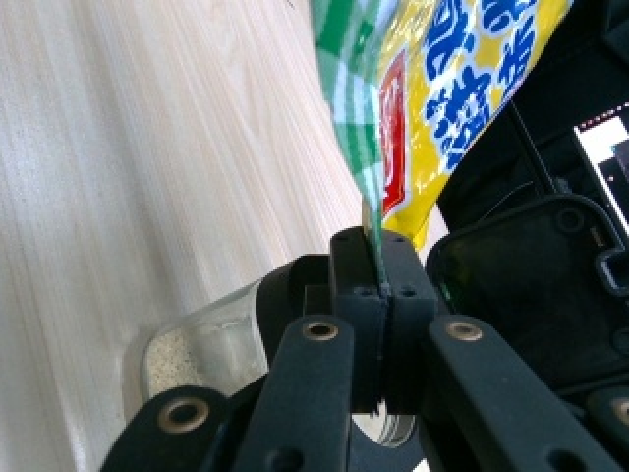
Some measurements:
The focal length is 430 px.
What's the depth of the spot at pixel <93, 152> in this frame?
19.0 centimetres
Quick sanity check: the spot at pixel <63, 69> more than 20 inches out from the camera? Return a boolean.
False
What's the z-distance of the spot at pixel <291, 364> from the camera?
6.4 centimetres
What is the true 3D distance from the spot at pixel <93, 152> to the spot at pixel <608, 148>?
176.5 centimetres
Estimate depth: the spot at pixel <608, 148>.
149.2 centimetres
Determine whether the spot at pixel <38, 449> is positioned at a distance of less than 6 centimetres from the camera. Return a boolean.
False
